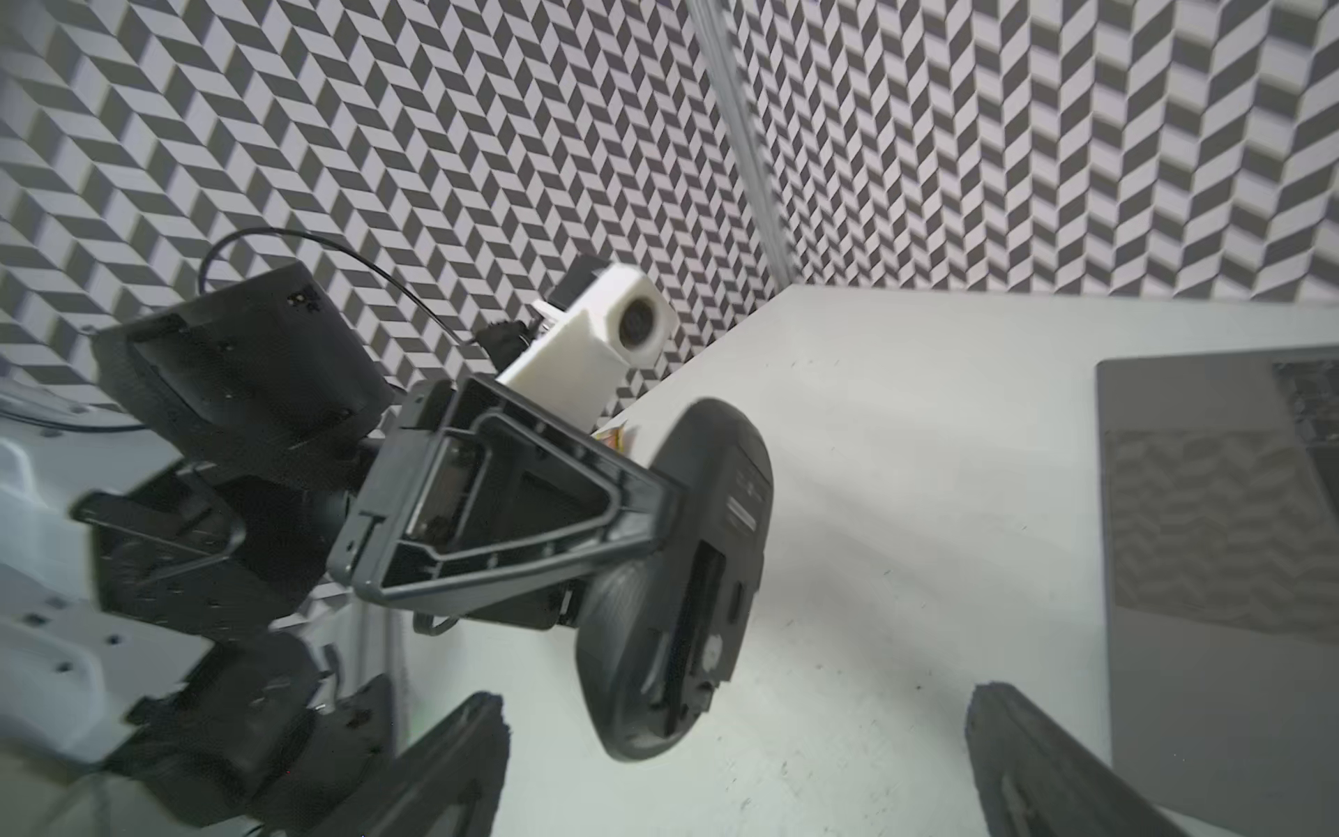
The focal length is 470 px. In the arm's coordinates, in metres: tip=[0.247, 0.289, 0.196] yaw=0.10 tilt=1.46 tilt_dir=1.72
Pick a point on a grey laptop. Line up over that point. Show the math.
Grey laptop: pixel (1218, 543)
Where the gripper would land: below the image
Error right in the image ≈ 0.215 m
Error up in the image ≈ 0.118 m
Image right, in the arm's axes = (cos(yaw), sin(yaw)) = (cos(0.10), sin(0.10)) = (0.995, 0.100)
Image up, in the arm's axes = (-sin(yaw), cos(yaw)) = (-0.100, 0.995)
Move = error right * image right + error up * image up = 0.215 * (0.995, 0.100) + 0.118 * (-0.100, 0.995) = (0.202, 0.139) m
Goal = tip + move = (0.247, 0.289) + (0.202, 0.139) = (0.449, 0.428) m
Length of the move = sqrt(0.202^2 + 0.139^2) = 0.245 m
Lined up already (within 0.02 m)? 0.245 >= 0.02, so no
